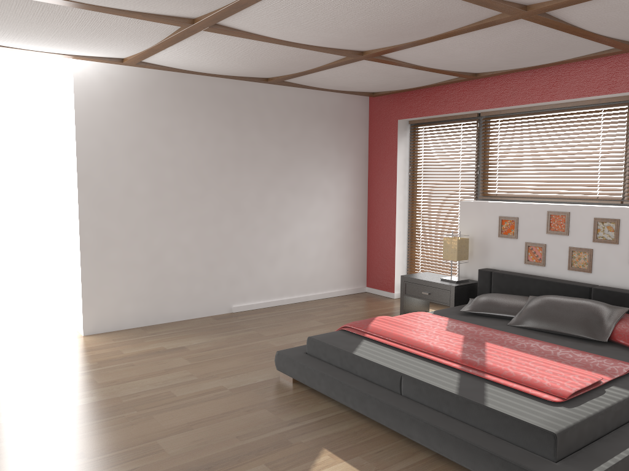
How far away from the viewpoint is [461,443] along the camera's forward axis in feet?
8.44

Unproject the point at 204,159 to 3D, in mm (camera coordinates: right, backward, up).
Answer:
(-1100, -5436, 757)

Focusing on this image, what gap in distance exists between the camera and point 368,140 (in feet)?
22.0

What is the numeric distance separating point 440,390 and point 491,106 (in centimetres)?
335

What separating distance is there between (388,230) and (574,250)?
233 cm

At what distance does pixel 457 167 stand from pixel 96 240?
12.2 ft

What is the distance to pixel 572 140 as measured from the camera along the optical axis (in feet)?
16.1

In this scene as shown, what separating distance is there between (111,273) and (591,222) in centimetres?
419

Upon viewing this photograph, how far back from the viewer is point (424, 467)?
2.67 meters

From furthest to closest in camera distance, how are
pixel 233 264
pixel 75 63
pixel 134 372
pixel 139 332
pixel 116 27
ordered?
pixel 233 264
pixel 139 332
pixel 75 63
pixel 134 372
pixel 116 27

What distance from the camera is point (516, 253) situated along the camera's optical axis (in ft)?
16.5

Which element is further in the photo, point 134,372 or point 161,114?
point 161,114

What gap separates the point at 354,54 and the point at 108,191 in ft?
8.17

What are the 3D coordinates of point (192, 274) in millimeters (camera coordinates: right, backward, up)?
(-1223, -5464, -391)

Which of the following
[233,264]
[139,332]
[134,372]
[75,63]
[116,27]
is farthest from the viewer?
[233,264]

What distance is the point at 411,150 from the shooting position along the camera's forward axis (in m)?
6.39

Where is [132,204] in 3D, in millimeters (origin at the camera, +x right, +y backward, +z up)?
(-1687, -5046, 287)

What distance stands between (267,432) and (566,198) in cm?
345

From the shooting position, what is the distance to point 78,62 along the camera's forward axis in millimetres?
4673

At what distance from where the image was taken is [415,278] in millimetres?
5488

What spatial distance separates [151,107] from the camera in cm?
508

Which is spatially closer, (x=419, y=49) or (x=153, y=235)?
(x=419, y=49)

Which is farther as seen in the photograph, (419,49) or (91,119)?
(91,119)
